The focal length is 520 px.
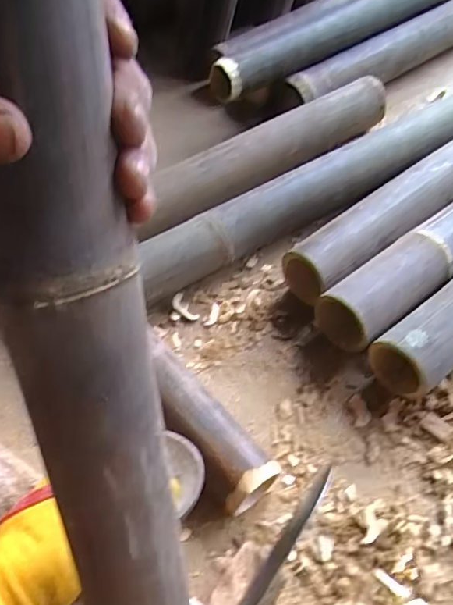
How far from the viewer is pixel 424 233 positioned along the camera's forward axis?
56.3 centimetres

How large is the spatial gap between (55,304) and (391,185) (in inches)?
20.55

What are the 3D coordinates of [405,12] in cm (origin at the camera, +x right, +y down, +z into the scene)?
(26.5, -42.8, 78.8)

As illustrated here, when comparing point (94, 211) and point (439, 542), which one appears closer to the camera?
point (94, 211)

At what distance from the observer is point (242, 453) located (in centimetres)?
44.4

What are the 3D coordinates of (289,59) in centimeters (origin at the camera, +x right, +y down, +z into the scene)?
(8.3, -31.7, 69.6)

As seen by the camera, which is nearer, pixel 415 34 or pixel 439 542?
pixel 439 542

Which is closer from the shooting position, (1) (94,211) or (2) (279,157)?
(1) (94,211)

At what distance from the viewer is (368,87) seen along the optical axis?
712 mm

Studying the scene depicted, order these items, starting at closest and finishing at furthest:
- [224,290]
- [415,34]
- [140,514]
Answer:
[140,514] < [224,290] < [415,34]

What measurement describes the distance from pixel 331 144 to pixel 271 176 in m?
0.10

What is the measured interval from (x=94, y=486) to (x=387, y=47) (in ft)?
2.51

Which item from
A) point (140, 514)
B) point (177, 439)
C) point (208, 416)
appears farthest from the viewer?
point (208, 416)

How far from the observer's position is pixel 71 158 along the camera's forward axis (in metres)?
0.17

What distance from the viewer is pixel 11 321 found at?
0.631ft

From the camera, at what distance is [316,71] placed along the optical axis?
750 mm

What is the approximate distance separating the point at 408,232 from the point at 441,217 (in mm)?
39

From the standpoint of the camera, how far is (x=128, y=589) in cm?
25.7

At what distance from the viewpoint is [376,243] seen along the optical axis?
57.3 cm

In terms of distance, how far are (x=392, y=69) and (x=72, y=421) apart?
0.76 meters

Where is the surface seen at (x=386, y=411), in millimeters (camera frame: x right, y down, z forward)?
(159, 108, 511)

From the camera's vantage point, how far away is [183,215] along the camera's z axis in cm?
62.8
